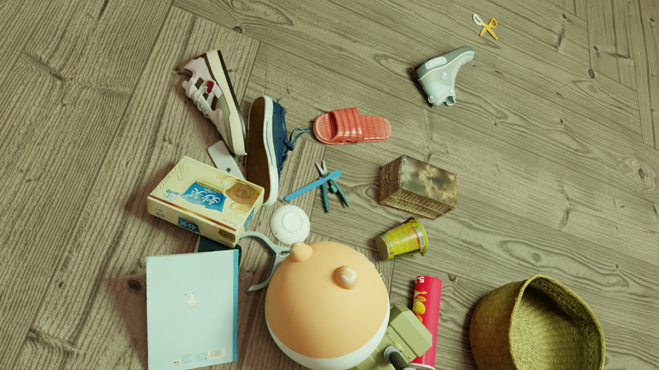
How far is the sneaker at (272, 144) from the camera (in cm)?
118.5
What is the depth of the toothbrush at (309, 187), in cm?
121.7
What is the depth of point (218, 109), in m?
1.10
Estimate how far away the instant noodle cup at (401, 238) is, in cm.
122.8
